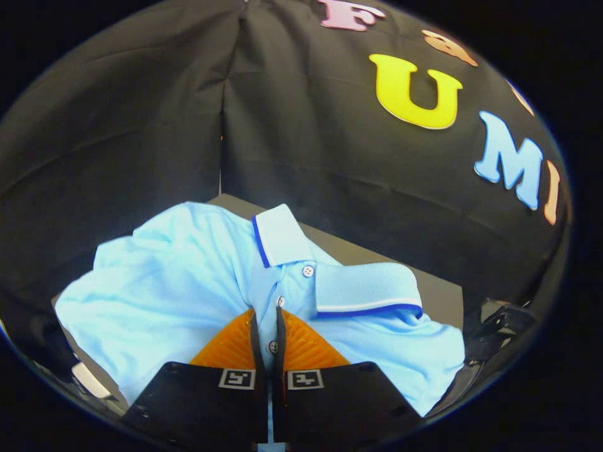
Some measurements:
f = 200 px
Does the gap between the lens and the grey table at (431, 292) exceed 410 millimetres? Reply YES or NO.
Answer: NO
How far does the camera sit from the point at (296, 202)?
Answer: 800 millimetres
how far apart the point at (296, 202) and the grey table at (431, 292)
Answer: 659 millimetres
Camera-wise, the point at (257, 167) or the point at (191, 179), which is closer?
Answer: the point at (191, 179)
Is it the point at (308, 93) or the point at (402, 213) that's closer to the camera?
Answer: the point at (308, 93)
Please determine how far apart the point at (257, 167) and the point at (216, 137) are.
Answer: 210 millimetres
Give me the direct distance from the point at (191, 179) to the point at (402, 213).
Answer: 788 millimetres
